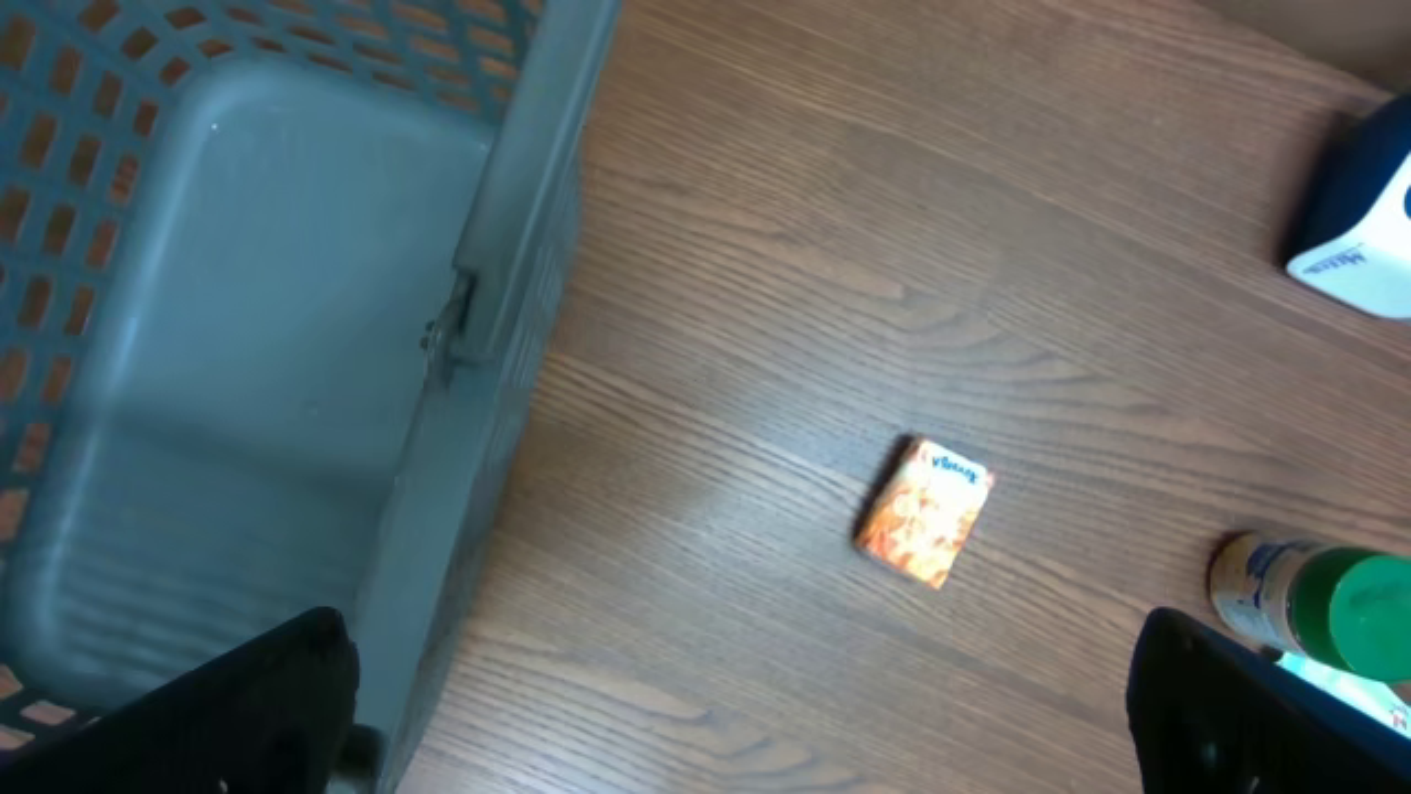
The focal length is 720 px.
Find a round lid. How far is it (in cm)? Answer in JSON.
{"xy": [1370, 607], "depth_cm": 36.6}
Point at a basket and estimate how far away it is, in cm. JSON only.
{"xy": [292, 162], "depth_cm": 40.7}
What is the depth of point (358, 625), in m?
0.158
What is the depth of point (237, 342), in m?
0.401
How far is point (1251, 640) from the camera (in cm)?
44.0
